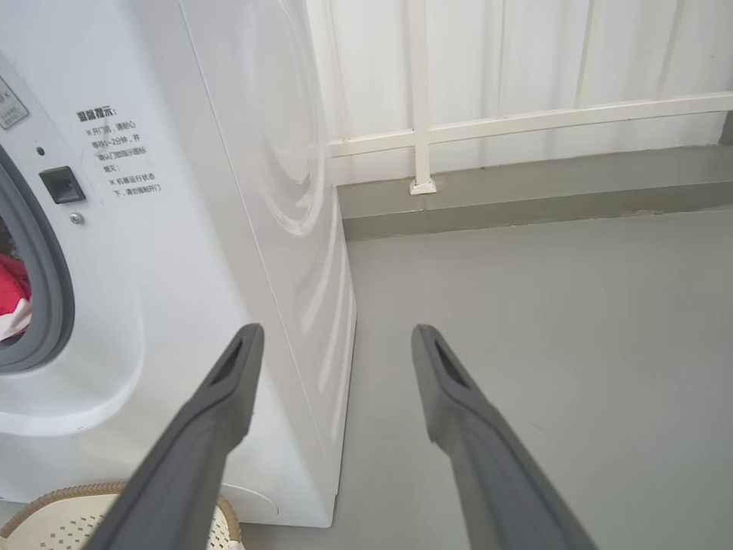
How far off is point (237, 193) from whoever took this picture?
0.253m.

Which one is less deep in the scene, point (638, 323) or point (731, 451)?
Point (731, 451).

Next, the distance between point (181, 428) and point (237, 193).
0.211m.

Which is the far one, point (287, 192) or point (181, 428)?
Point (287, 192).

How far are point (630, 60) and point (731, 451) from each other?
0.909m.

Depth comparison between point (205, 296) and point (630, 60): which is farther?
Point (630, 60).

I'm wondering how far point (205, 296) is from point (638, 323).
0.736m.

